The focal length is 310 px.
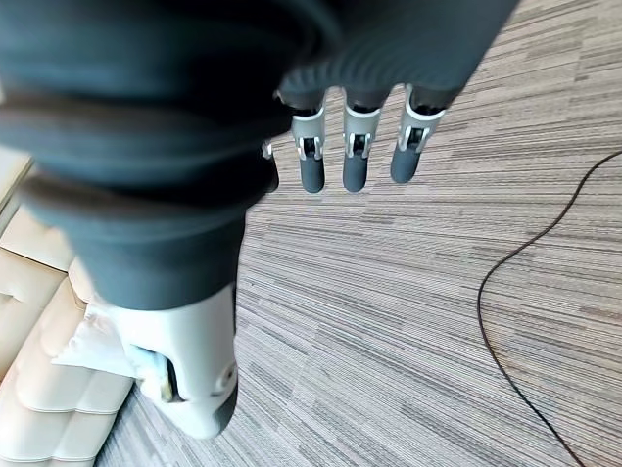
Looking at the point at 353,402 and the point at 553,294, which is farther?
the point at 353,402

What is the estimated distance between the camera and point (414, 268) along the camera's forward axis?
2.395ft

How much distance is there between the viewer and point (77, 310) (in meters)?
1.089

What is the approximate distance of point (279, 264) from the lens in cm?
102.6

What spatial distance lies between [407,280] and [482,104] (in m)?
0.479

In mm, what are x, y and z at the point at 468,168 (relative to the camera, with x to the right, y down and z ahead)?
(367, -150, 752)

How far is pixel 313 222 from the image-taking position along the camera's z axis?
3.337 ft

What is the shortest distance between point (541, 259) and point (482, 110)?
1.339 ft

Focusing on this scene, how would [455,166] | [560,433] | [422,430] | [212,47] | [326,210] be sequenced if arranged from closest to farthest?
[212,47] → [560,433] → [422,430] → [455,166] → [326,210]

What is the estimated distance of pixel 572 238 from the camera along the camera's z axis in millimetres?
575

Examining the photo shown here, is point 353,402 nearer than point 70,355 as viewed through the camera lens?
Yes

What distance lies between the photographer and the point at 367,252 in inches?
32.67

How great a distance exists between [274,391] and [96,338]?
720mm

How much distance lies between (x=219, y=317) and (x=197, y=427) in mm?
61

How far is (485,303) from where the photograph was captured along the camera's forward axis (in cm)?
61.4

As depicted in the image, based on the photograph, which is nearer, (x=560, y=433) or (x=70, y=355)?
(x=560, y=433)

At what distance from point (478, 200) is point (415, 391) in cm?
42.8

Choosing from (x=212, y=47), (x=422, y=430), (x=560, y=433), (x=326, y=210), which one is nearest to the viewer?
(x=212, y=47)

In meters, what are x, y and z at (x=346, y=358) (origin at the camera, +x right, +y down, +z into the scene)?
(0.086, 0.305, 0.742)

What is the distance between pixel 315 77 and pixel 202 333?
5.7 cm

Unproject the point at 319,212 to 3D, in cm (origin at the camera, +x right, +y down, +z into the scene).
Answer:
(2.9, -6.7, 102.0)

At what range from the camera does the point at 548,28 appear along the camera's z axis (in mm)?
784

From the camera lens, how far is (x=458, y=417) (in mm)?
560
